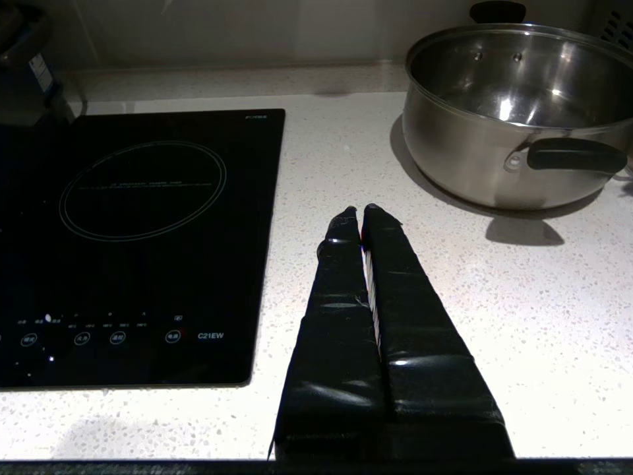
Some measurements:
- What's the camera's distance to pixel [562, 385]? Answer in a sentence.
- The depth at pixel [562, 385] is 30.9 cm.
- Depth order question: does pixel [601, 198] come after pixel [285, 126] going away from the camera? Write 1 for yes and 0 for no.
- 0
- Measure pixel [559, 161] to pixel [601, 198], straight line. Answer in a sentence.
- The estimated distance from pixel [601, 198] to pixel [559, 161] is 18.5 cm.
